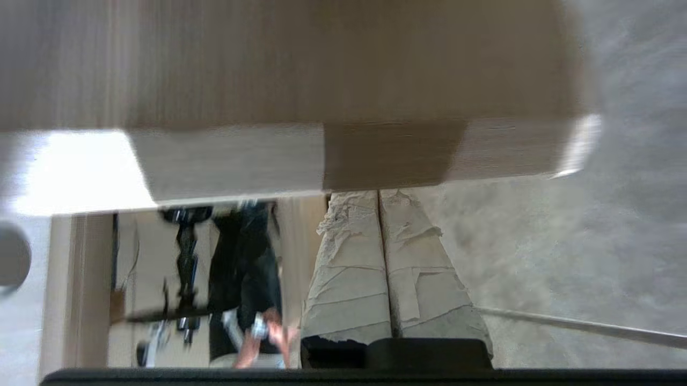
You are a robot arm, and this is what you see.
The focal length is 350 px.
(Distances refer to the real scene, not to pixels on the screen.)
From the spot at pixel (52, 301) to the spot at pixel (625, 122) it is 140.0 cm.
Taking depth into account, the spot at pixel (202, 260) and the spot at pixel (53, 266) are 50.3 cm apart.
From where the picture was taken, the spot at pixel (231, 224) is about 154.1 cm away.
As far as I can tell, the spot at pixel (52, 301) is 103.9 cm from the camera.
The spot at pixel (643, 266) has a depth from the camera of 16.1 cm.
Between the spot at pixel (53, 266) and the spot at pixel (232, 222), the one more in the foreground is the spot at pixel (53, 266).
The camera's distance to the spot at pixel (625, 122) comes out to 16.5 cm.
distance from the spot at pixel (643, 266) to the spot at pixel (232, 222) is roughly 153.3 cm
